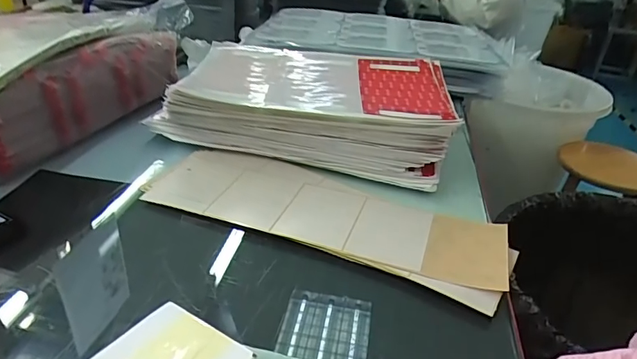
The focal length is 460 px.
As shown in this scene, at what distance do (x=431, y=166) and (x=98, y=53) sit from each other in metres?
0.41

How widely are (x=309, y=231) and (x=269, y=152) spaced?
0.14 m

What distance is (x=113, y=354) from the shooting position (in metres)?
0.29

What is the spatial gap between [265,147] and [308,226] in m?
0.14

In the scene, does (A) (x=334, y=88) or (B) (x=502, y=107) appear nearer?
(A) (x=334, y=88)

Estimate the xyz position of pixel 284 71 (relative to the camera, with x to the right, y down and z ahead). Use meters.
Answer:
(-0.043, -0.138, 0.593)

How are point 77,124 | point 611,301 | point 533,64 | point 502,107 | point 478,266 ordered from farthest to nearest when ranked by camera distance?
point 533,64 → point 502,107 → point 611,301 → point 77,124 → point 478,266

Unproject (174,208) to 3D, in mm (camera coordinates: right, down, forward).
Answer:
(-136, 27, 435)

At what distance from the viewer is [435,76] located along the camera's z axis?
61.4 centimetres

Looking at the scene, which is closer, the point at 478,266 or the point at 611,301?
the point at 478,266

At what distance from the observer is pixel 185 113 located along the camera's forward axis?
51.1cm

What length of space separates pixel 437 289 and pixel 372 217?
0.339ft

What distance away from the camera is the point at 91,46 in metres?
0.54

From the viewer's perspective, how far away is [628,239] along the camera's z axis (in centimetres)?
90.9

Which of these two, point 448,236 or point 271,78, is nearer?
point 448,236

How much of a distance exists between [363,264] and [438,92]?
278 mm

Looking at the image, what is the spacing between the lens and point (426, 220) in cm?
43.8

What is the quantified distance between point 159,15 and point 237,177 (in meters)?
0.31

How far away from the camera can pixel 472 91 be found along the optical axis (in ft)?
2.41

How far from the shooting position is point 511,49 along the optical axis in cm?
168.5

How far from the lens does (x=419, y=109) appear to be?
1.690ft

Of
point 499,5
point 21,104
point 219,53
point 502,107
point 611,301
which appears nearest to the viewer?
point 21,104

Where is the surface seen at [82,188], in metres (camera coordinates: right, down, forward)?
(-0.275, 0.011, 0.538)
